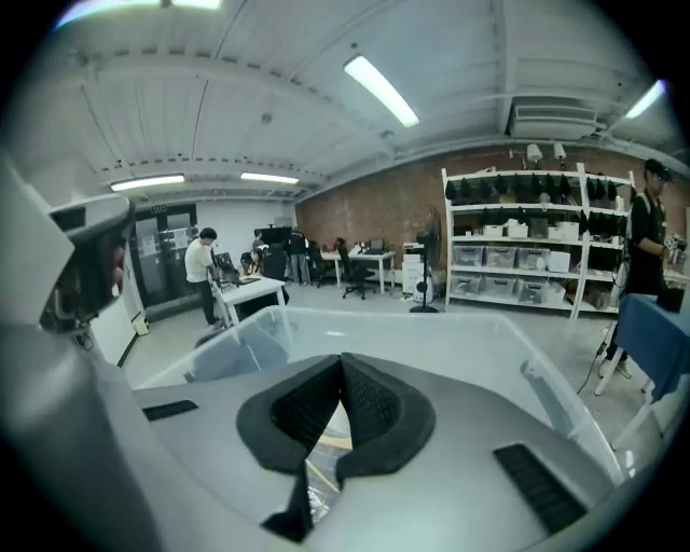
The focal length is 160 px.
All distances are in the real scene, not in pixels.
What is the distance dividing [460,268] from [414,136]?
2.471 metres

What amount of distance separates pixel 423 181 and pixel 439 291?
2.063 m

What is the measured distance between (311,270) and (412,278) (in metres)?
2.833

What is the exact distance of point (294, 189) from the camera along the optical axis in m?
4.337

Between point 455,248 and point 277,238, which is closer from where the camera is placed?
point 455,248

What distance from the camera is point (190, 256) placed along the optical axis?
195.5 cm

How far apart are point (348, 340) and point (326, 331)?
0.062 metres

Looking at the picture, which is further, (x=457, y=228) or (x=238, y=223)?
(x=238, y=223)

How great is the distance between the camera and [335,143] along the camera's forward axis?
2.538 metres

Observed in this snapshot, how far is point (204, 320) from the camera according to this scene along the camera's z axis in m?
2.518

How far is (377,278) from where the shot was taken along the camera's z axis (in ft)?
12.459

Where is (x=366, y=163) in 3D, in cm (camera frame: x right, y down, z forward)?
(55.2, -254.1, 325.7)

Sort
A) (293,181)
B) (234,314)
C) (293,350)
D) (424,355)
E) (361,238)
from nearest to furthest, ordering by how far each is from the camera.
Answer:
1. (424,355)
2. (293,350)
3. (234,314)
4. (293,181)
5. (361,238)

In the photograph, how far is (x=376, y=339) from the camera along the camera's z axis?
0.365 metres

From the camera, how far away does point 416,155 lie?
252.4cm

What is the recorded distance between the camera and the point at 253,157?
2521 mm

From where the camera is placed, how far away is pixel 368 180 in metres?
3.414

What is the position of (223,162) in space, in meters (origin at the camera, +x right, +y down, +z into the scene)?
(-2.226, -2.138, 2.314)

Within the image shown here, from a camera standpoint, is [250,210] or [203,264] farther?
[250,210]

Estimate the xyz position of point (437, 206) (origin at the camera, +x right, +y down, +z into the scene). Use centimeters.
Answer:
(174.9, -126.3, 261.4)

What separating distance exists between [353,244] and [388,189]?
5.187 ft

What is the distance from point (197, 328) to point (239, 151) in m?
3.196

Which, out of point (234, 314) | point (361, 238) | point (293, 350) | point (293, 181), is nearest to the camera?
point (293, 350)
